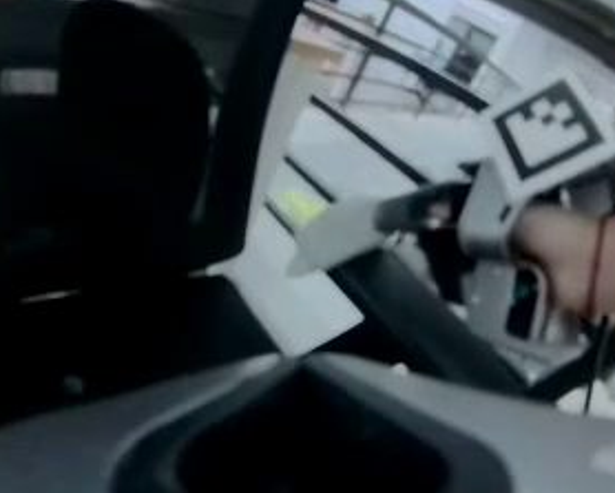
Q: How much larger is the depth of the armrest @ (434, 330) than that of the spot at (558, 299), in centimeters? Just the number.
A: 11.1
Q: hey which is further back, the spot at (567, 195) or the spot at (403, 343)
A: spot at (403, 343)
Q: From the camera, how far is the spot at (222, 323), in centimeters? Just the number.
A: 41.6
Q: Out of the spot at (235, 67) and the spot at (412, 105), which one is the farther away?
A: spot at (412, 105)
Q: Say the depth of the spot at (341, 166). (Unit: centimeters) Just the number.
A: 221.2
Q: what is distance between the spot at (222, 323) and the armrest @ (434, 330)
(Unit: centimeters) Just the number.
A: 25.5
